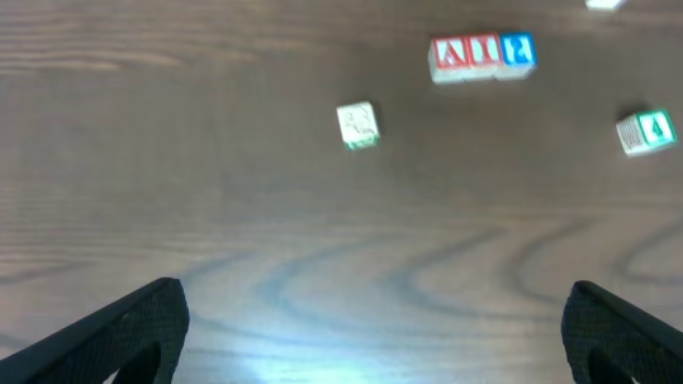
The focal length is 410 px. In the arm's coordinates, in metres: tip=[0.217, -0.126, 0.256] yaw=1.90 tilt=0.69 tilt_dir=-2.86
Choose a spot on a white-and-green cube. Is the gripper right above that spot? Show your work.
White-and-green cube: at (645, 129)
Spot straight below the gripper: (358, 267)
Gap right in the picture ≈ 0.247 m
Gap up in the picture ≈ 0.116 m
Picture right, in the arm's axes = (cos(yaw), sin(yaw)) = (cos(1.90), sin(1.90)) = (-0.323, 0.946)
Picture up, in the arm's axes = (-sin(yaw), cos(yaw)) = (-0.946, -0.323)
Move = gap right · picture right + gap up · picture up = 0.247 · (-0.323, 0.946) + 0.116 · (-0.946, -0.323) = (-0.190, 0.196) m
Target = tip + move = (0.217, -0.126) + (-0.190, 0.196) = (0.027, 0.070) m
Distance to move = √((-0.190)² + 0.196²) = 0.273 m
Lined up (within 0.02 m)? 0.273 ≥ 0.02, so no
